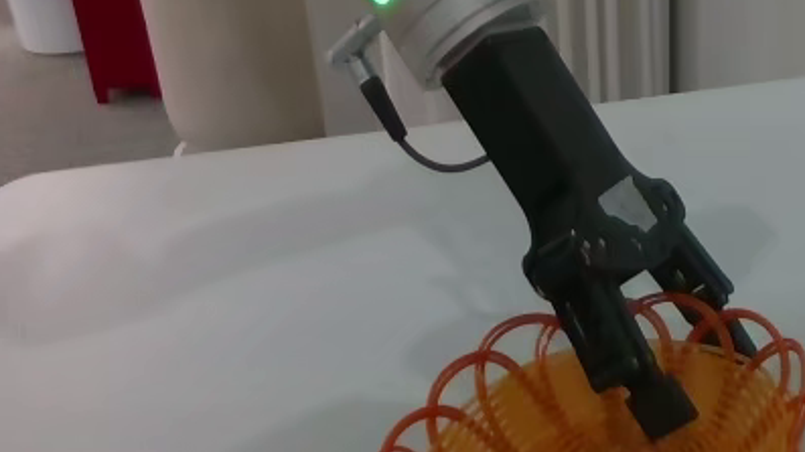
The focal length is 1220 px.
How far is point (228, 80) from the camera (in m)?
2.146
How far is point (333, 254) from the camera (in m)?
0.605
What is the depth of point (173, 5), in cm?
208.7
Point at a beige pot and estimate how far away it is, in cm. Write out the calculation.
Pixel: (228, 29)
Edges: (155, 53), (307, 30)
Size in pixels = √((307 - 155)² + (53 - 30)²) = 154 px
Physical size ≈ 26.9 cm
Depth = focal length × physical size / size in pixels = 1220 × 26.9 / 154 = 213.1 cm
